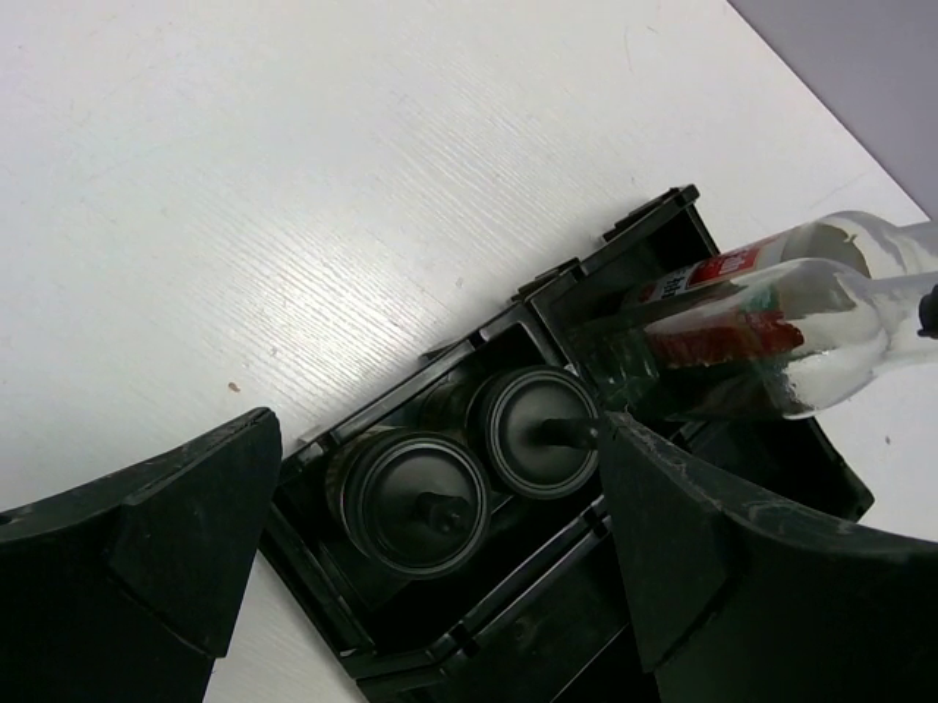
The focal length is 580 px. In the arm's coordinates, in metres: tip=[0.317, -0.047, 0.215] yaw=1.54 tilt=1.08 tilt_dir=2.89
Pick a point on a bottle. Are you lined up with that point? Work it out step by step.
Bottle: at (783, 340)
Spot straight below the gripper: (344, 431)
Offset right in the picture ≈ 0.170 m
Offset up in the picture ≈ 0.037 m
Picture right, in the arm's axes = (cos(yaw), sin(yaw)) = (cos(1.54), sin(1.54)) = (0.031, 1.000)
Picture up, in the arm's axes = (-sin(yaw), cos(yaw)) = (-1.000, 0.031)
Move = offset right × picture right + offset up × picture up = 0.170 × (0.031, 1.000) + 0.037 × (-1.000, 0.031) = (-0.032, 0.171) m
New position = tip + move = (0.317, -0.047) + (-0.032, 0.171) = (0.285, 0.124) m
Distance to move = √((-0.032)² + 0.171²) = 0.174 m
Lined up (within 0.02 m)? 0.174 ≥ 0.02, so no
